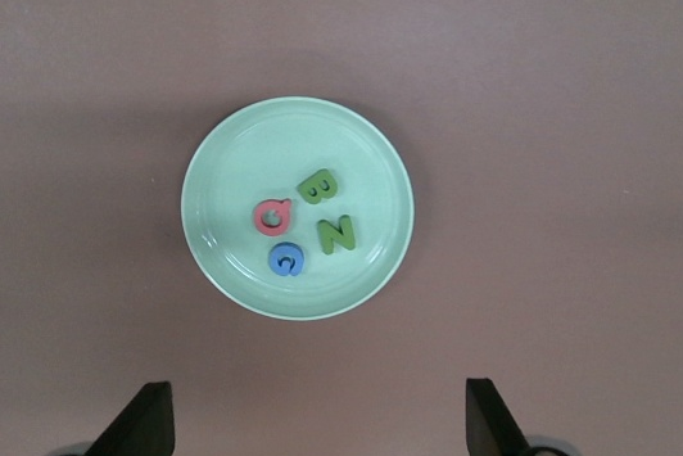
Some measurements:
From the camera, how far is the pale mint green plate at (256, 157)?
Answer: about 43 centimetres
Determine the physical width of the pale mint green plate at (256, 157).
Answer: about 20 centimetres
